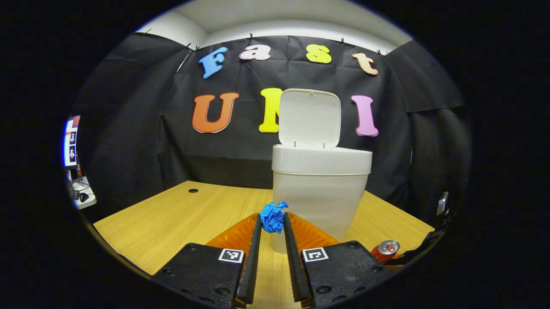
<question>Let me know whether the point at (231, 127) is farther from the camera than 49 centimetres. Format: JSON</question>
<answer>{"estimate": true}</answer>
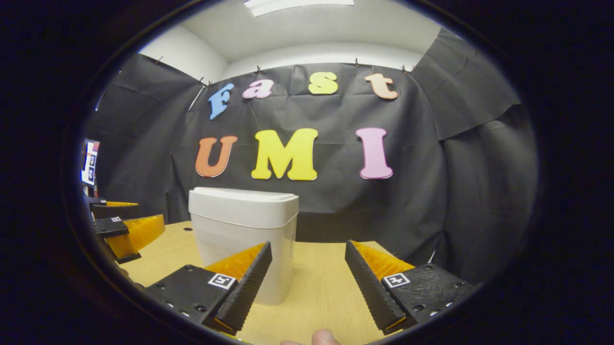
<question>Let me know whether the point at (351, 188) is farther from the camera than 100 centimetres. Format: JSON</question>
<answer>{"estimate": false}</answer>
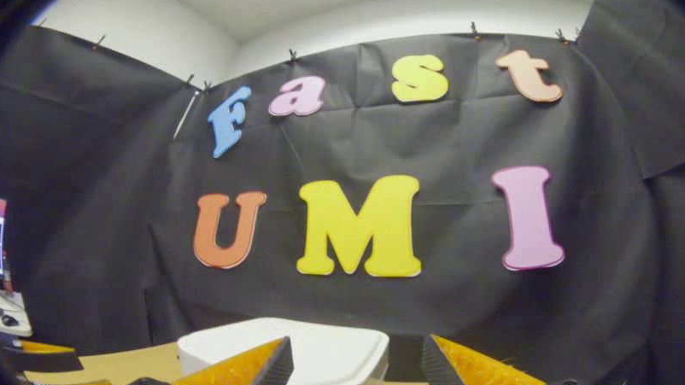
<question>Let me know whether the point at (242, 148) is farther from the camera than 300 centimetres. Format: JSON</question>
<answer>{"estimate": false}</answer>
